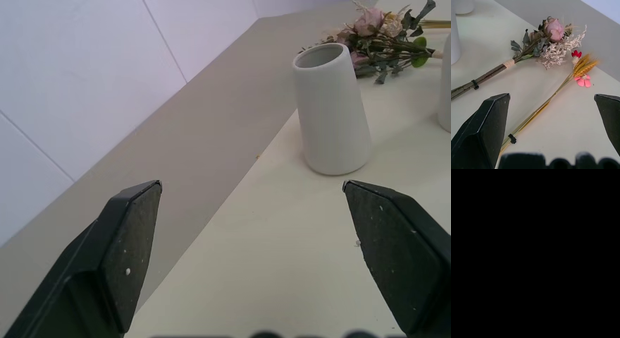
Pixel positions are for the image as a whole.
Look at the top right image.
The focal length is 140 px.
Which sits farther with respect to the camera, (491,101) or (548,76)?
(548,76)

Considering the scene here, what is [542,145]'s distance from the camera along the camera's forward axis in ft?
0.748

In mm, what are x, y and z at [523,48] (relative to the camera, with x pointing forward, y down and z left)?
(333, -86, 28)

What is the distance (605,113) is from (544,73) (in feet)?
0.774

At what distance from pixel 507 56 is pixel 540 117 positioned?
0.154 metres

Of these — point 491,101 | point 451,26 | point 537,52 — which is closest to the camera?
point 491,101

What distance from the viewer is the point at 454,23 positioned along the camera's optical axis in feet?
0.700

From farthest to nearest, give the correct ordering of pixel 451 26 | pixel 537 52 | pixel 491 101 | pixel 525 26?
pixel 525 26, pixel 537 52, pixel 451 26, pixel 491 101

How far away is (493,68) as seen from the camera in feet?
0.854

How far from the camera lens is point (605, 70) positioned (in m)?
0.418

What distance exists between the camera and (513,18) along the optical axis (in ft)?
1.342

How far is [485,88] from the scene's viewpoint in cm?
25.4

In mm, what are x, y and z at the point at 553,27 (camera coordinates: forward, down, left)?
(288, -118, -39)

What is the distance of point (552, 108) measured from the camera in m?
0.274

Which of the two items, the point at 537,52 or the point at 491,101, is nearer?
the point at 491,101

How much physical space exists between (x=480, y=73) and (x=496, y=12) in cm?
22.7

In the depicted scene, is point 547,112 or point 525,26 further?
point 525,26

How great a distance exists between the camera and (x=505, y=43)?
33.4 cm

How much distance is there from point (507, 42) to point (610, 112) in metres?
0.305

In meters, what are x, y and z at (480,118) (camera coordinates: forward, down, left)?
(0.066, 0.016, 0.026)

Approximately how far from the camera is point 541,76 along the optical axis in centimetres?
31.0

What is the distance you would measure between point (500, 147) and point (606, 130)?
6.7 centimetres

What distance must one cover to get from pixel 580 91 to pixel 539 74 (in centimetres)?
10.8
